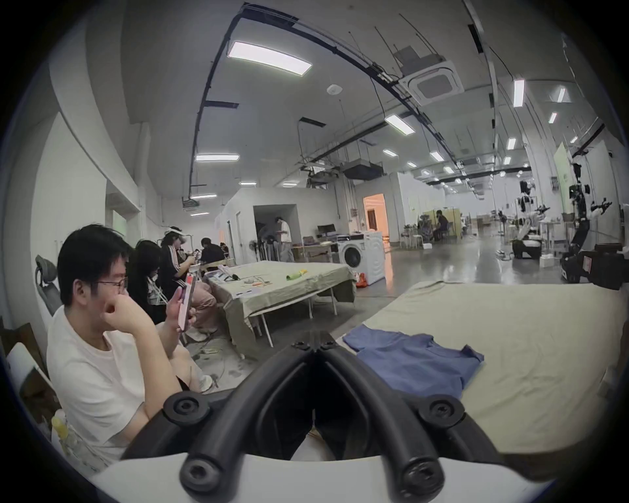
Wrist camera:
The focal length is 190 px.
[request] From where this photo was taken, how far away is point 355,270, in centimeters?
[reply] 298.6 centimeters.
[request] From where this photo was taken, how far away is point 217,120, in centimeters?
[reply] 450.3 centimeters.
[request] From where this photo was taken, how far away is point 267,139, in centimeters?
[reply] 652.2 centimeters.
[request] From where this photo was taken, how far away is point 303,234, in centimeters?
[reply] 749.1 centimeters.
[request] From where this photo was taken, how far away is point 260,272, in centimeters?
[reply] 203.1 centimeters.
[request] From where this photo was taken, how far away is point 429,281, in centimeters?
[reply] 121.0 centimeters.
